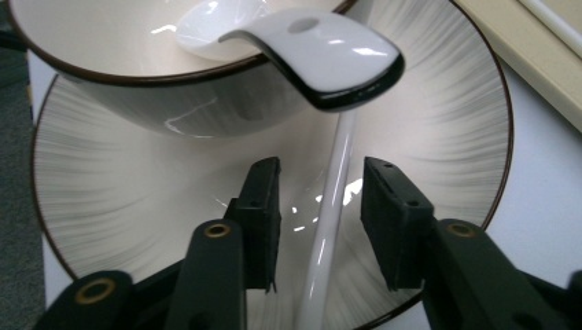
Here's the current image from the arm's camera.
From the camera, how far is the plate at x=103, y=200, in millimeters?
Approx. 120 millimeters

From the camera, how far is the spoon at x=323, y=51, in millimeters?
Approx. 50 millimeters

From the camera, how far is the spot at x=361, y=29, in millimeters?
Approx. 51 millimeters

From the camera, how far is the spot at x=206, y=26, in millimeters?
Approx. 132 millimeters

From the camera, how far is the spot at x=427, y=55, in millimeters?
Approx. 135 millimeters

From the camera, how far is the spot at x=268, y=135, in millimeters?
Approx. 136 millimeters

